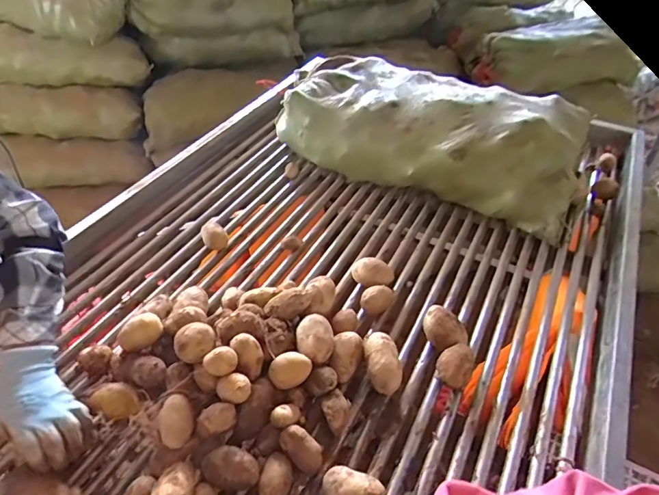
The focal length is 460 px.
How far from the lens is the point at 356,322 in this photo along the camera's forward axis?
819mm

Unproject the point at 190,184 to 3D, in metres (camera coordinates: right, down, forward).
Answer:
(-0.346, -0.157, 1.134)

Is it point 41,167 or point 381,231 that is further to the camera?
point 41,167

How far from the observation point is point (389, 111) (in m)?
1.108

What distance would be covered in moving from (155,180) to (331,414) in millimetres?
711

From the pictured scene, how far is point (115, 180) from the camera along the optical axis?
2030 mm

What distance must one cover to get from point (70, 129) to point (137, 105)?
334 millimetres

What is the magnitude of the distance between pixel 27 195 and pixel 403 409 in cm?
68.8

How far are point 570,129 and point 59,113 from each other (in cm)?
202.7

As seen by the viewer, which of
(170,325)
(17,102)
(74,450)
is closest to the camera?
(74,450)

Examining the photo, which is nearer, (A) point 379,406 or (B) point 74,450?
(B) point 74,450

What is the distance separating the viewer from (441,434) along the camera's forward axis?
0.684 metres

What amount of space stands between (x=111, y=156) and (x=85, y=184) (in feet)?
0.547

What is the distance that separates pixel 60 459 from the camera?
0.588 metres

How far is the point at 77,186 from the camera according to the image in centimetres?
203.9

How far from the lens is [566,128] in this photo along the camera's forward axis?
1163 millimetres

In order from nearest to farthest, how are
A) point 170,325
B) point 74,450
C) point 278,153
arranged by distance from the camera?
point 74,450, point 170,325, point 278,153

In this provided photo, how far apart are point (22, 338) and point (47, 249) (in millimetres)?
136

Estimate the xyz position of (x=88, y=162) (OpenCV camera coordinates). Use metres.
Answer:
(-1.085, -0.383, 2.051)

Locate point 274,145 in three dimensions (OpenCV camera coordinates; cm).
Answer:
(-15.5, -28.6, 128.4)

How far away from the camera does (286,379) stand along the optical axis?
0.694 metres

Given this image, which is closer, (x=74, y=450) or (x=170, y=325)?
(x=74, y=450)

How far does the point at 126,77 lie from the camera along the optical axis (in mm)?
1967
